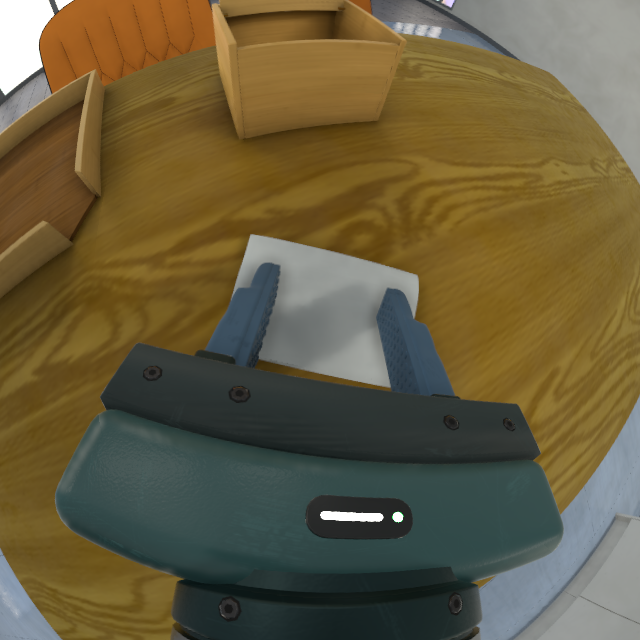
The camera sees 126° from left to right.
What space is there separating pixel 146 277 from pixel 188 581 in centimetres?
16.4

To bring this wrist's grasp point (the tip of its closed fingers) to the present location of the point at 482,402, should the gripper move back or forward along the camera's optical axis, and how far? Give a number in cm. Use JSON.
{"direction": "back", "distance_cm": 8.1}

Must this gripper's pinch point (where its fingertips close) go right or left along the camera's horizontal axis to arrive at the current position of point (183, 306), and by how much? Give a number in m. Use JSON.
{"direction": "left", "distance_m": 0.084}

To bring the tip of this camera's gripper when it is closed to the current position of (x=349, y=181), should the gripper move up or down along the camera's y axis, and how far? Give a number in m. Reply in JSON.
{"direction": "up", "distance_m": 0.082}

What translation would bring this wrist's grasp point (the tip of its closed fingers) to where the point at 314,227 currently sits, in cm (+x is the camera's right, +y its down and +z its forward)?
(-0.9, -4.3, 2.3)

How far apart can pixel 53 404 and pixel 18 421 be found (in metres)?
0.047

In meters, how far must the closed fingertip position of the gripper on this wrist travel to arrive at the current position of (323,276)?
0.013

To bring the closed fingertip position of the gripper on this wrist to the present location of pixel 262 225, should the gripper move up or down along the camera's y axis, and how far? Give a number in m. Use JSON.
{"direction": "up", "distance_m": 0.044}

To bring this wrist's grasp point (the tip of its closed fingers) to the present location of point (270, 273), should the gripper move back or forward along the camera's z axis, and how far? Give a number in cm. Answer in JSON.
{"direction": "back", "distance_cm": 1.8}

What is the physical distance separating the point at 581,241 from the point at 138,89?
498mm

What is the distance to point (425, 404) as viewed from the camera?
6.7 centimetres

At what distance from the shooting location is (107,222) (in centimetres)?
16.0

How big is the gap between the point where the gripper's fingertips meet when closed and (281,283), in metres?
0.028

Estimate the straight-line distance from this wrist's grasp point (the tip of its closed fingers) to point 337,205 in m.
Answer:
0.067

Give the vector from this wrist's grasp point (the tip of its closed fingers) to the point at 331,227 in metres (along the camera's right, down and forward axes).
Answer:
(0.002, -0.043, 0.024)

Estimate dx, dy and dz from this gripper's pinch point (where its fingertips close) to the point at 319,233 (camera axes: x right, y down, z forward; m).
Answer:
(-0.006, -0.039, 0.022)

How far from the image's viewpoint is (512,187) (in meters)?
0.212

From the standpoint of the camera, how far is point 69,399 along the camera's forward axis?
5.15 inches

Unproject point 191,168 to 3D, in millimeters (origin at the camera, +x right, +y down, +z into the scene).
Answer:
(-92, -109, 176)

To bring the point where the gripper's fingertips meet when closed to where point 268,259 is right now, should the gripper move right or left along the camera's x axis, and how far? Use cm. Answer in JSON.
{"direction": "left", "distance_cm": 3.4}
